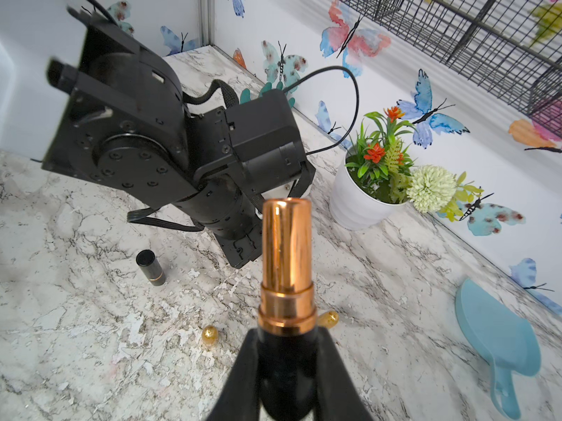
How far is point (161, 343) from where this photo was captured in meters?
0.30

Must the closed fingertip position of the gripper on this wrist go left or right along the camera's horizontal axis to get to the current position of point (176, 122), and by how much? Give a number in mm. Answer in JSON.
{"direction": "left", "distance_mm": 58}

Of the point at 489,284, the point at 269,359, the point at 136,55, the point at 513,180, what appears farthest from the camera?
the point at 489,284

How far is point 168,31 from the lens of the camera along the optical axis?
2.064ft

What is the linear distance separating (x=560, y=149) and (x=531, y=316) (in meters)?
0.29

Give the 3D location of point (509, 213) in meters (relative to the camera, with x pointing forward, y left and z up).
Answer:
(0.461, -0.447, -0.005)

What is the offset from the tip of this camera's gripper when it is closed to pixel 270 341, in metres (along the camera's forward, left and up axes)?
(-0.023, 0.004, 0.012)

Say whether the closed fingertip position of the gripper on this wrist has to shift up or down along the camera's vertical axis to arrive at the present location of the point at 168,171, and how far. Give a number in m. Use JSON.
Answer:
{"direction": "up", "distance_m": 0.070}

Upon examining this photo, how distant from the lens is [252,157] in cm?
17.3

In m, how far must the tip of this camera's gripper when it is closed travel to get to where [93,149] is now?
0.11

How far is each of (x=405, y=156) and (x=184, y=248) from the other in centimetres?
36.2

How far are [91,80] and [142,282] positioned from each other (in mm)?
297

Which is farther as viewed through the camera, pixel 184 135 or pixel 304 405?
pixel 184 135

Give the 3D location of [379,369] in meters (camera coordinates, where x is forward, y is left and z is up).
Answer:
(0.345, -0.143, -0.216)

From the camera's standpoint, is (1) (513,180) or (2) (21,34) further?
(1) (513,180)

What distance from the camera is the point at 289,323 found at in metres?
0.07

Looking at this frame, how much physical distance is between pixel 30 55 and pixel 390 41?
528 millimetres

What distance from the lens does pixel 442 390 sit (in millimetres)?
351

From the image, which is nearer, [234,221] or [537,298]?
[234,221]

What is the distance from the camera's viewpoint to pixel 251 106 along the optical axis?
17.1 cm

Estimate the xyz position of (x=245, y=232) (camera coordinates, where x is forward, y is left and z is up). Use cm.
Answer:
(25.0, 3.8, -2.1)

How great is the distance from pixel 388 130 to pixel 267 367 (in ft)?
1.18

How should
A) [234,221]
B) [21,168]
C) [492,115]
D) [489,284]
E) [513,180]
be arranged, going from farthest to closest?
[489,284], [513,180], [492,115], [21,168], [234,221]

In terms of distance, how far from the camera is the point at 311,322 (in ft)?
0.24

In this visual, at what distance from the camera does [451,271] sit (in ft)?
1.54

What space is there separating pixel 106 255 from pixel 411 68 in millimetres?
593

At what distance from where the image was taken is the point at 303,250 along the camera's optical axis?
0.07m
